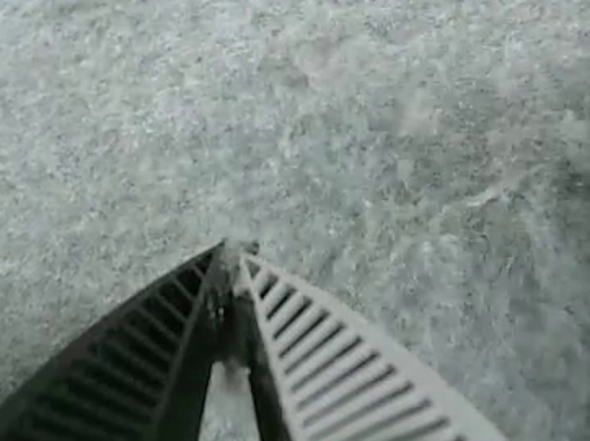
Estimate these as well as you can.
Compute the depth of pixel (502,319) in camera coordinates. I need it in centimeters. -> 20.0 cm
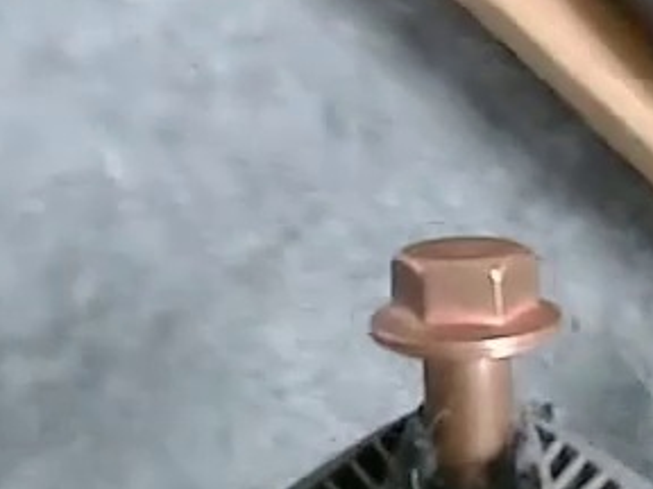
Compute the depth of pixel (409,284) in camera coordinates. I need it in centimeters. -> 11.2 cm
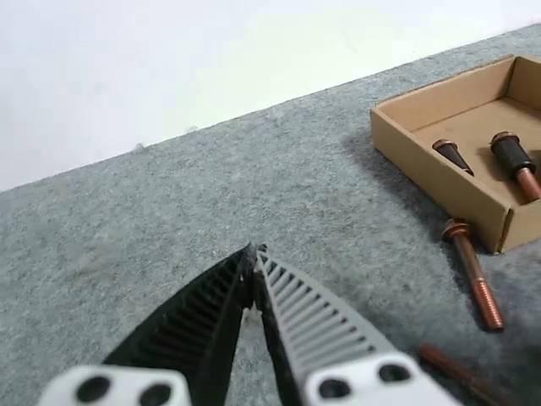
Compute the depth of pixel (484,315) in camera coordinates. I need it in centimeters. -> 21.2 cm
